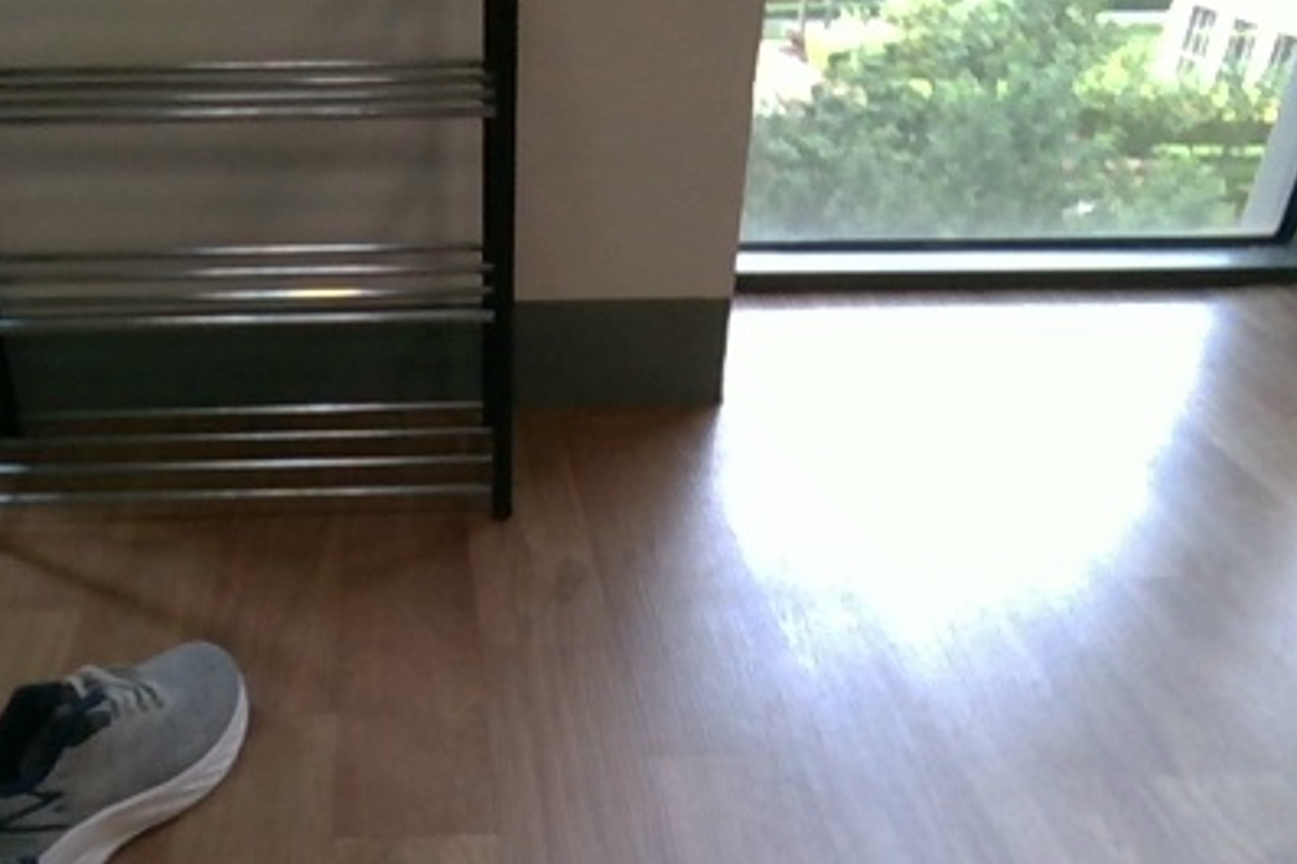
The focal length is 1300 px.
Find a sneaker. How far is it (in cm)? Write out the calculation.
Position in the image: (109, 751)
Opposite edges: (29, 685), (145, 830)
Apparent size = sqrt((145 - 29)^2 + (830 - 685)^2) = 186 px
Physical size ≈ 11.2 cm
Distance = focal length * physical size / apparent size = 1300 * 11.2 / 186 = 78.3 cm
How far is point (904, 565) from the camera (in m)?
1.074
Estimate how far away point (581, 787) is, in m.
0.846
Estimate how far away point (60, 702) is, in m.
0.775
